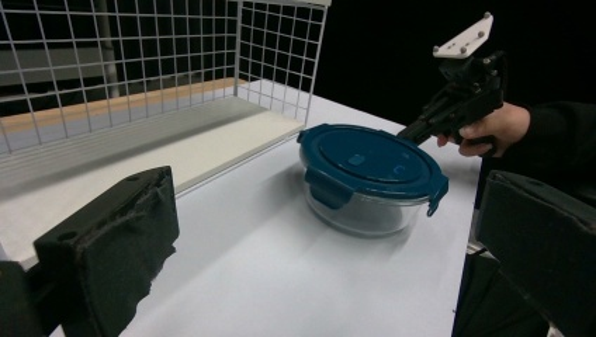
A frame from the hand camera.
Operator: How far away does the spot at (189, 270) sit from the point where this was shot? I need it in centimeters.
Robot: 23.8
Operator: Depth of the spot at (245, 197) from the viewer? I need it in centimeters.
Robot: 33.1
Operator: In this photo, does the spot at (347, 259) lie less than 60 cm from the point the shot was taken from?
Robot: yes
Operator: Given the spot at (187, 271) and the spot at (85, 190), return the one closer to the camera.
Robot: spot at (187, 271)
Operator: what depth is the spot at (260, 292) at
I need it in centimeters.
Robot: 23.1
Operator: Camera-to-spot at (30, 139) range? I need it in centimeters.
Robot: 34.5
